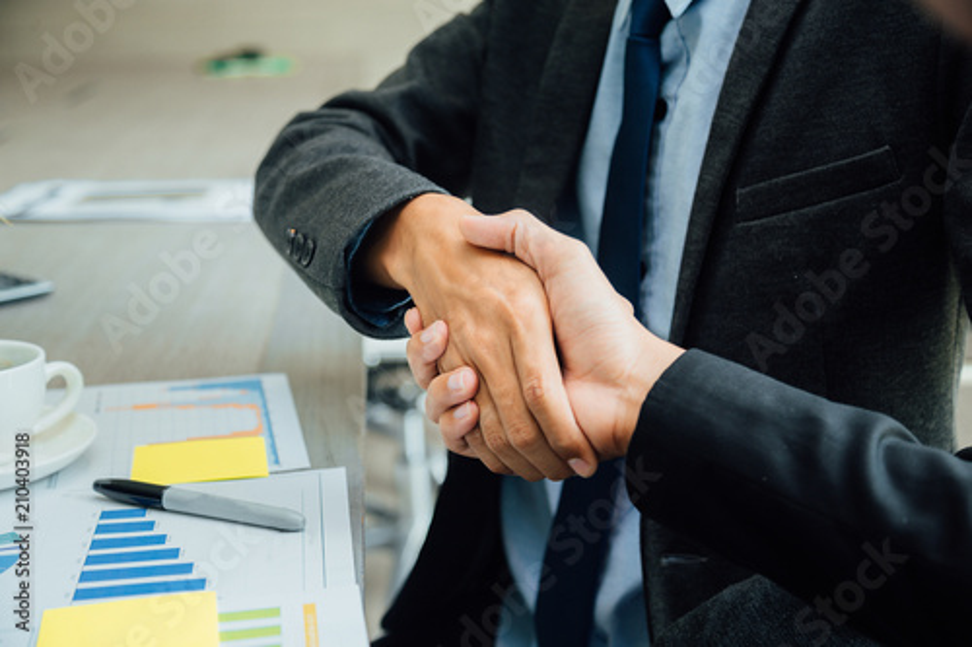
### dist the black pen near <199, 504> to the pen cap near <131, 492> (cm)?
Approx. 4.3 centimeters.

### Please verify whether the lens is less than 38 centimeters from the yellow sticky note near <201, 461>. True or false?
False.

### How far is the surface at <749, 274> to the yellow sticky note near <201, 461> (cm)?
Approx. 36.7 centimeters.

### Depth of the pen cap from the viewer (cm)?
Approx. 80.9 centimeters.

### Is the black pen at less than 56 centimeters from the camera? True or false?
False.

